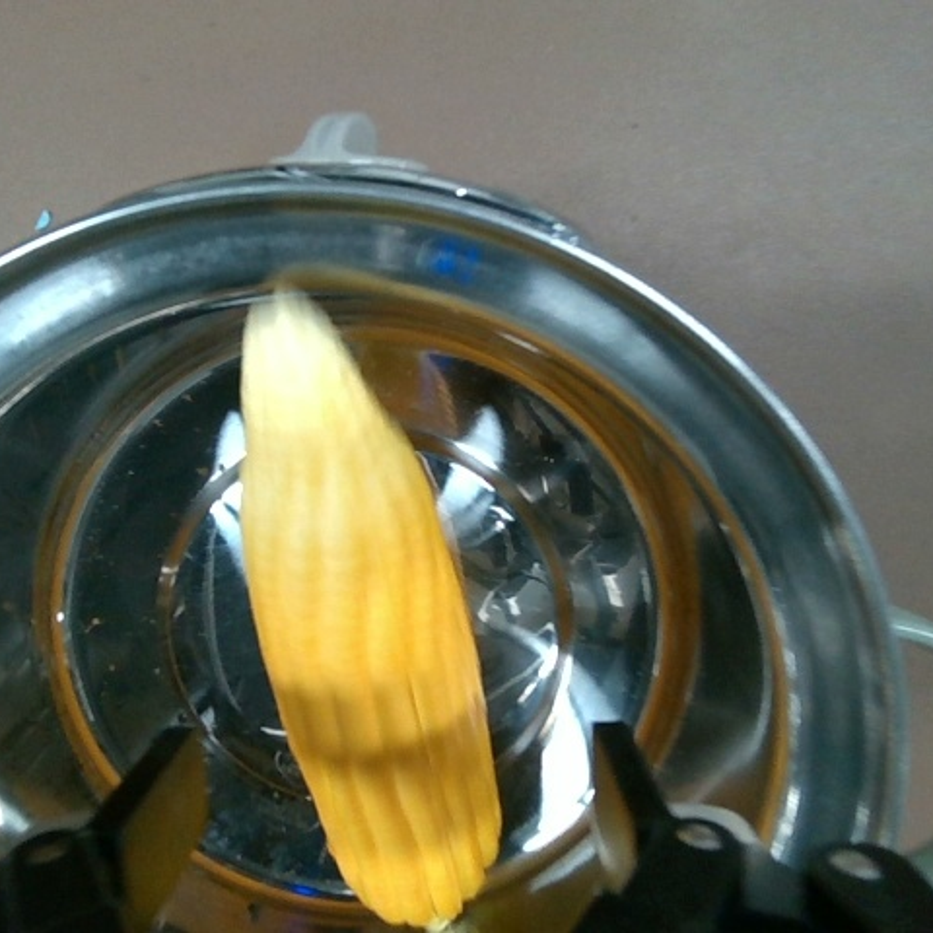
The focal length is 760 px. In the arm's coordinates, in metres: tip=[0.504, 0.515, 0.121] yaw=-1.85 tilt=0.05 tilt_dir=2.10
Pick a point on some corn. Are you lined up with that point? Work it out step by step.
Corn: at (352, 572)
Going straight down, the gripper lands at: (402, 728)
Error right in the picture ≈ -0.010 m
Error up in the picture ≈ 0.039 m
Picture right, in the arm's axes = (cos(yaw), sin(yaw)) = (cos(-1.85), sin(-1.85)) = (-0.276, -0.961)
Picture up, in the arm's axes = (-sin(yaw), cos(yaw)) = (0.961, -0.276)
Move = error right * picture right + error up * picture up = -0.010 * (-0.276, -0.961) + 0.039 * (0.961, -0.276) = (0.040, -0.001) m
New position = tip + move = (0.504, 0.515) + (0.040, -0.001) = (0.544, 0.514) m
Length of the move = sqrt(0.040^2 + (-0.001)^2) = 0.040 m
Lined up (within 0.02 m)? 0.040 >= 0.02, so no
